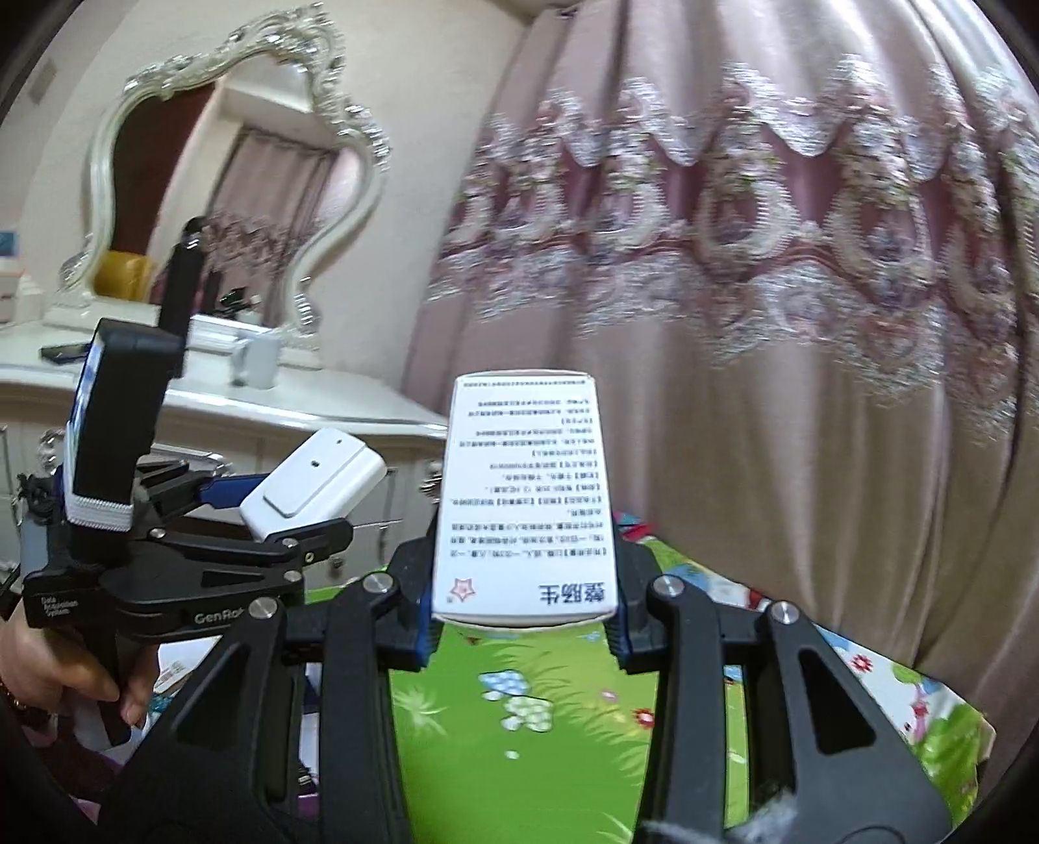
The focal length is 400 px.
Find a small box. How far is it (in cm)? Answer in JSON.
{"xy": [525, 532], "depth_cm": 8.4}
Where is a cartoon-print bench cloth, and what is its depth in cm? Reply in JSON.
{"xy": [525, 737], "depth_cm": 28.8}
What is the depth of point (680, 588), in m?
0.074
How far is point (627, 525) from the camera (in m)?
0.750
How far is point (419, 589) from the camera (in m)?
0.079
